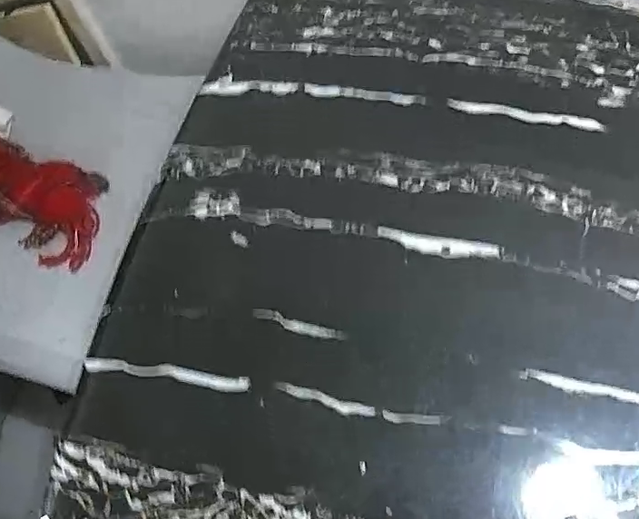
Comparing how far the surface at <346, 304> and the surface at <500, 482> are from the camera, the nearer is the surface at <500, 482>.
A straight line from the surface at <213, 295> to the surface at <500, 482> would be 16 cm long.
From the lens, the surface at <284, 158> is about 31 cm away.
